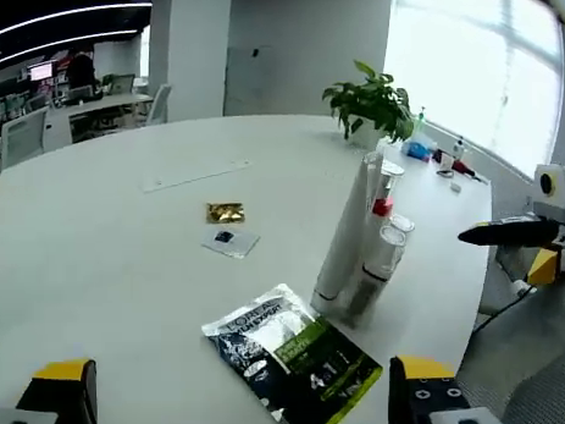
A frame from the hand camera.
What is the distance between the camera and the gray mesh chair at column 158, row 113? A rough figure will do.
1698 mm
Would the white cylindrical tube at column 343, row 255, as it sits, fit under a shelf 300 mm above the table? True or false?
true
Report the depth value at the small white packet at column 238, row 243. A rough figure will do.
375 mm
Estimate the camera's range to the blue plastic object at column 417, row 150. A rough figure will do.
972 mm
